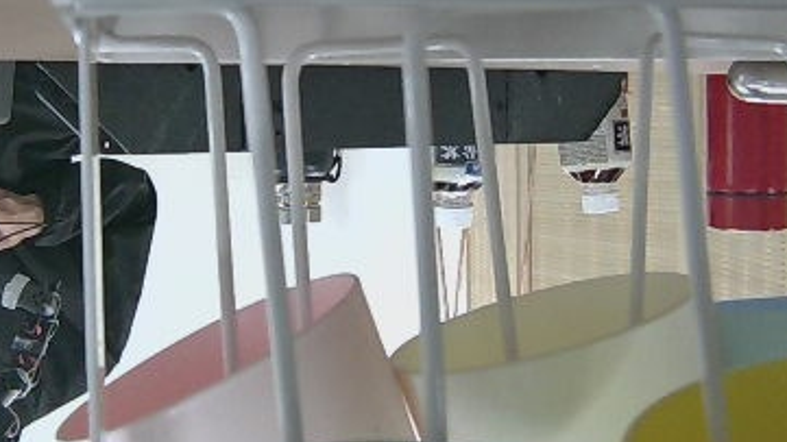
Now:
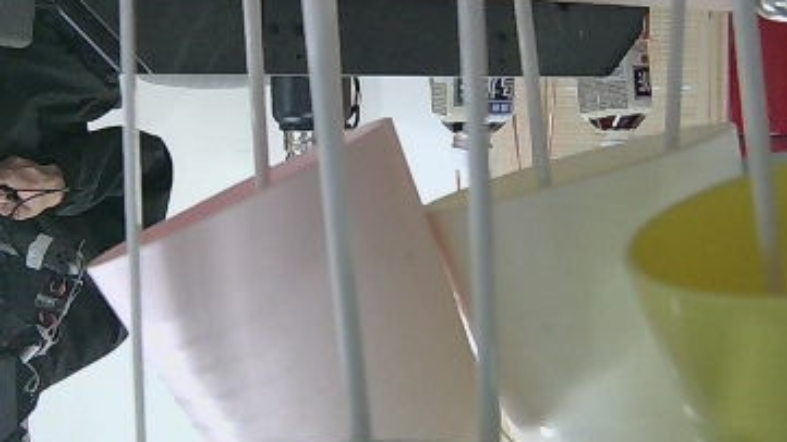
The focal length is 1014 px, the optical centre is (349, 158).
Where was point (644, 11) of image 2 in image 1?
[622, 76]
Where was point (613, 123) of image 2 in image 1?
[594, 175]
